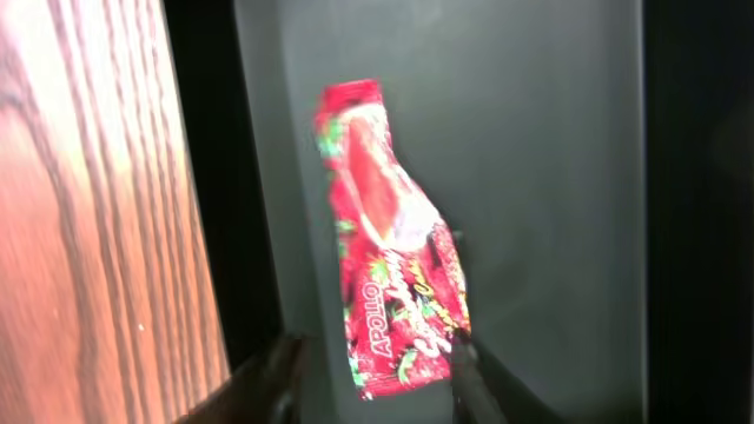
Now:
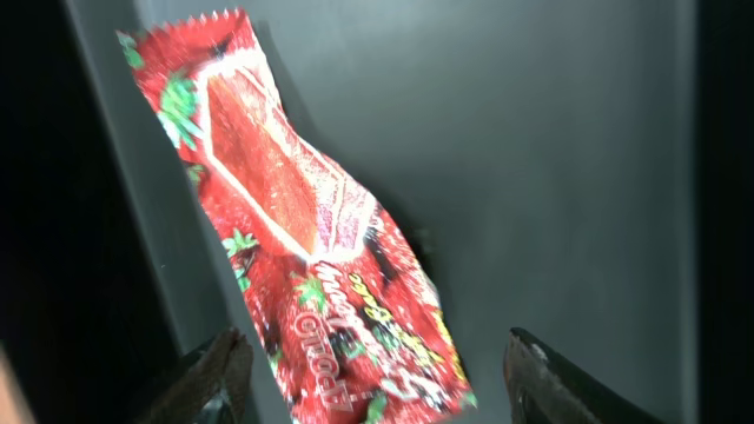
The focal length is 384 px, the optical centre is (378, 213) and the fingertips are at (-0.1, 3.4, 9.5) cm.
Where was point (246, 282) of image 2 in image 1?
[344, 252]
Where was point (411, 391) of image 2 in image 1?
[435, 350]
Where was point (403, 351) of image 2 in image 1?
[435, 319]
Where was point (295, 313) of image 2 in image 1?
[365, 281]
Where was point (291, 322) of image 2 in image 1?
[361, 286]
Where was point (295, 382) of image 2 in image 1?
[355, 330]
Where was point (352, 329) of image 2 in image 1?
[401, 299]
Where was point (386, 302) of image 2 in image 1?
[431, 282]
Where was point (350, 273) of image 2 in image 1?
[410, 259]
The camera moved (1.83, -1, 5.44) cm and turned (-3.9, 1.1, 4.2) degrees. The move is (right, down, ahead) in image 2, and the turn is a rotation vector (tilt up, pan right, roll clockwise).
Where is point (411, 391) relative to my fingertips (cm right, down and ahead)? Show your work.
Match in image 1: (435, 350)
Lens distortion: small
With the camera's turn undone = (435, 350) rotated by (3.9, -1.1, -4.2) degrees = (435, 317)
Parallax in y = 317 − 391 = -74 px
Pixels from centre = 317 − 213 = 104 px
Depth = (focal length × move down − pixels from centre × move ahead) / parallax = (384 × (-1) − 104 × 5.44) / (-74) = (-384 − 565.76) / (-74) = -949.76 / (-74) = 12.8 cm
Right of the camera = (x − centre x) × depth / focal length = (411 − 378) × 12.8 / 384 = 1.1 cm
Down from the camera = (y − centre y) × depth / focal length = (391 − 213) × 12.8 / 384 = 5.9 cm
From the fingertips = (right, down, depth) − fingertips = (1.1, 5.9, 12.8) − (-0.1, 3.4, 9.5) = (1.2, 2.5, 3.3) cm
If I closed now, would that point be between the fingertips? no
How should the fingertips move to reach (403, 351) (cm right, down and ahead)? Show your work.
Match in image 1: (435, 319)
Lens distortion: small
With the camera's turn undone = (435, 319) rotated by (3.9, -1.1, -4.2) degrees = (433, 287)
Parallax in y = 287 − 351 = -64 px
Pixels from centre = 287 − 213 = 74 px
Depth = (focal length × move down − pixels from centre × move ahead) / parallax = (384 × (-1) − 74 × 5.44) / (-64) = (-384 − 402.56) / (-64) = -786.56 / (-64) = 12.3 cm
Right of the camera = (x − centre x) × depth / focal length = (403 − 378) × 12.3 / 384 = 0.8 cm
Down from the camera = (y − centre y) × depth / focal length = (351 − 213) × 12.3 / 384 = 4.4 cm
From the fingertips = (right, down, depth) − fingertips = (0.8, 4.4, 12.3) − (-0.1, 3.4, 9.5) = (0.9, 1.0, 2.8) cm
If I closed now, would that point be between the fingertips? no
